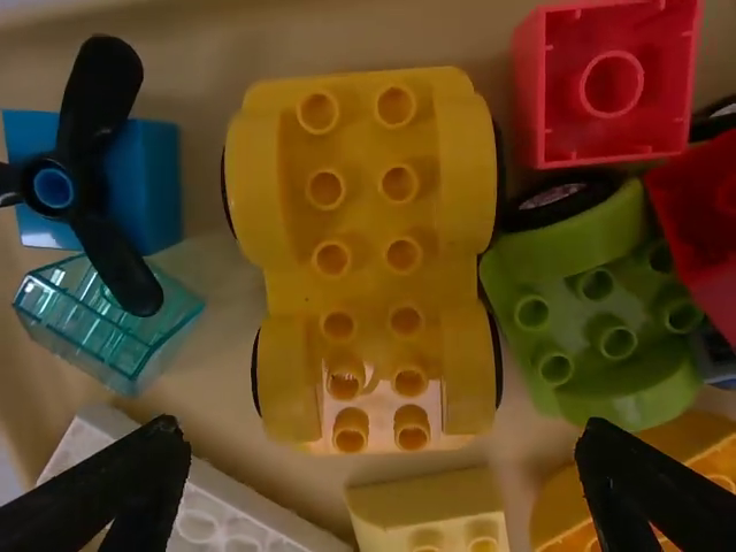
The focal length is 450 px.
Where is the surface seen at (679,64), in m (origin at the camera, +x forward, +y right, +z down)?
(0.094, 0.064, -0.046)

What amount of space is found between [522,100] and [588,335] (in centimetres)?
6.0

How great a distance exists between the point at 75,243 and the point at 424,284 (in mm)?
86

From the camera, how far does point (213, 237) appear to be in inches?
5.04

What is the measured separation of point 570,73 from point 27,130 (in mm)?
124

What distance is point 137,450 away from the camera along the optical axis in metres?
0.076

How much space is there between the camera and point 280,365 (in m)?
0.106

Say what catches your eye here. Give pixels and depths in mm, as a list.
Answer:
- translucent teal block (99, 332): 107 mm

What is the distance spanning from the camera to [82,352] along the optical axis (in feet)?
0.345

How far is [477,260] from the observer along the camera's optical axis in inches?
4.27

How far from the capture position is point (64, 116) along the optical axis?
0.095 metres

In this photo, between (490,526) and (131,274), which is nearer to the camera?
(131,274)

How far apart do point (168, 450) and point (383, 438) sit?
5.4 centimetres

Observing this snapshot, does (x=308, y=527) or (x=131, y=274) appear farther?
(x=308, y=527)

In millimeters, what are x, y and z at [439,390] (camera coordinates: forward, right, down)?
(113, 16, 28)

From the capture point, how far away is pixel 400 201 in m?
0.100

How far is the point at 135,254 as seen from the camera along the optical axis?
0.104 meters

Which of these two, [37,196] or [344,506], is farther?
[344,506]
